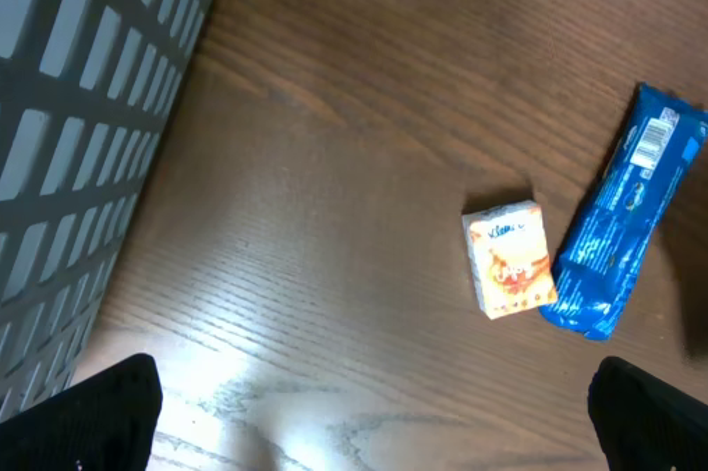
Query: Am I, at my fingertips, closer than 100 mm to the blue Oreo pack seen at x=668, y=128? Yes or no?
Result: no
